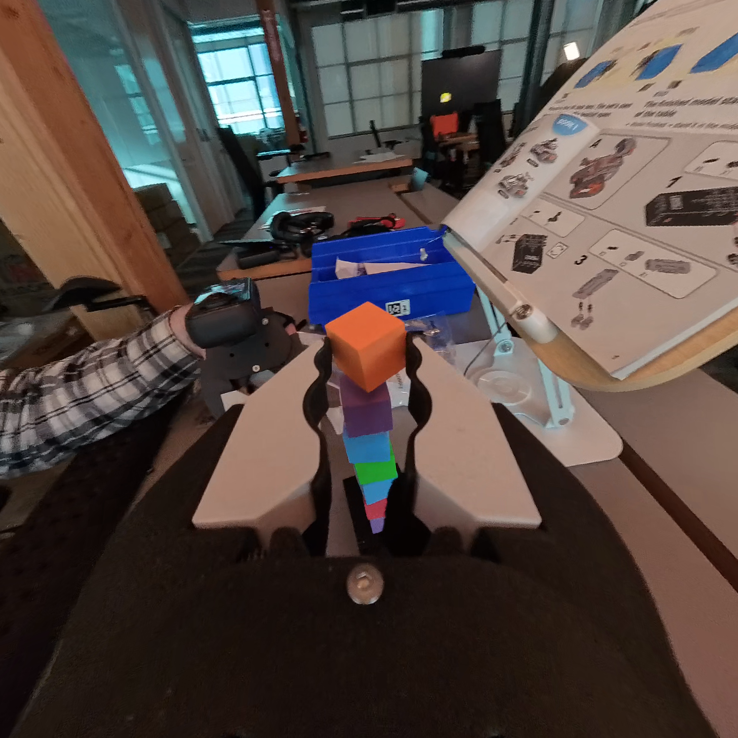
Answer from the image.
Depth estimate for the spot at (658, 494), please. about 11.0 in
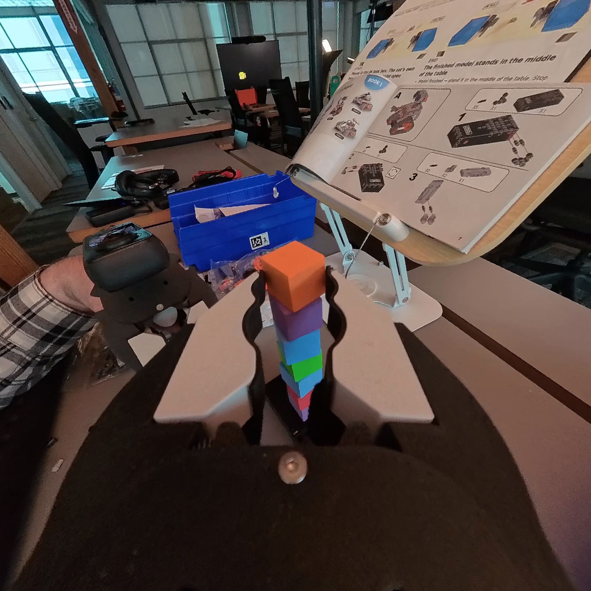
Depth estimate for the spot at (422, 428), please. about 2.4 in
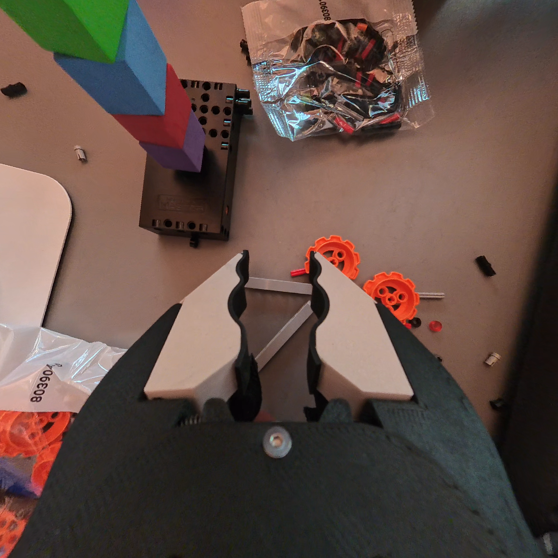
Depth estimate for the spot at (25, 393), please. about 5.5 in
